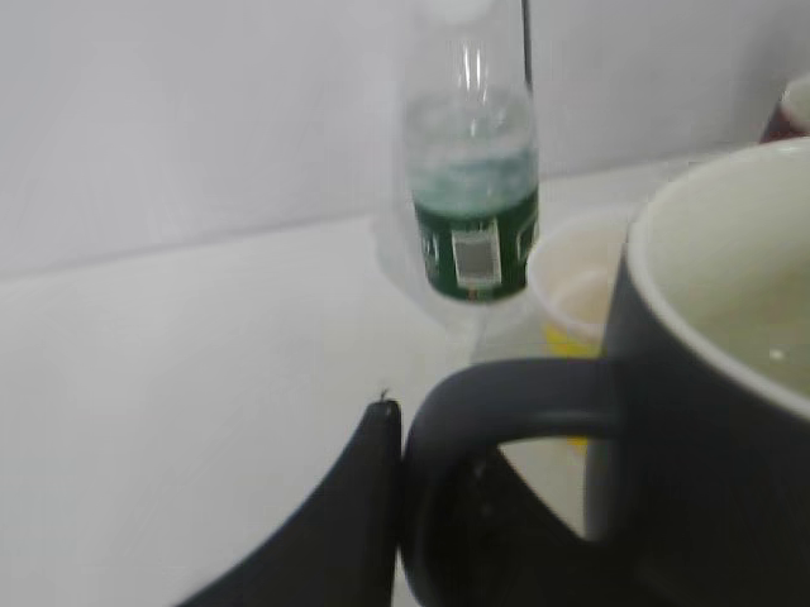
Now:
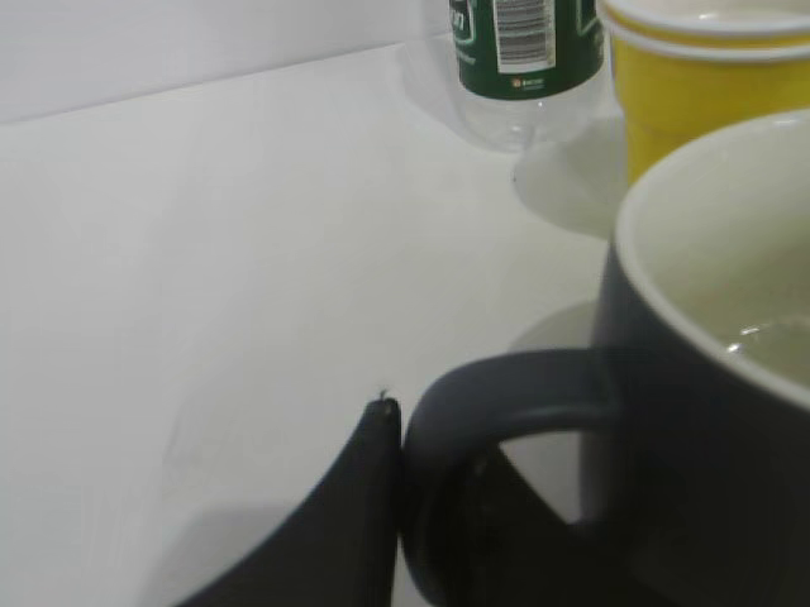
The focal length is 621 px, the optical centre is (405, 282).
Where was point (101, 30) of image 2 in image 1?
[113, 202]
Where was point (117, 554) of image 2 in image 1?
out of view
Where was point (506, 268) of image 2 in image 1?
hidden
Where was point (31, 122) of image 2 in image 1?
[41, 274]
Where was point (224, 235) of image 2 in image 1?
[230, 409]
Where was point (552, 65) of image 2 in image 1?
[498, 281]
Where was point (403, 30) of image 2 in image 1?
[375, 203]
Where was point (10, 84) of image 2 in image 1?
[24, 242]
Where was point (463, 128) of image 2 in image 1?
[429, 308]
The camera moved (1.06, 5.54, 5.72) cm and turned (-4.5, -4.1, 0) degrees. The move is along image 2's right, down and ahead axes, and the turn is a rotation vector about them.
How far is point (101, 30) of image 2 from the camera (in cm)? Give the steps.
In image 1: (113, 202)
Lens distortion: small
Without the rotation = (113, 202) rotated by (4.5, 4.1, 0) degrees = (162, 155)
Disparity in y = 155 - 30 = 125 px
Pixels from centre = 155 - 282 = -127 px
Depth = (focal length × move down - pixels from centre × move ahead) / disparity = (621 × 5.54 - (-127) × 5.72) / 125 = (3440.34 - (-726.44)) / 125 = 4166.78 / 125 = 33.3 cm
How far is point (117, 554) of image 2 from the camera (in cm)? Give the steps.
In image 1: out of view, so can't triangulate
Depth by eye ≈ 16.2 cm
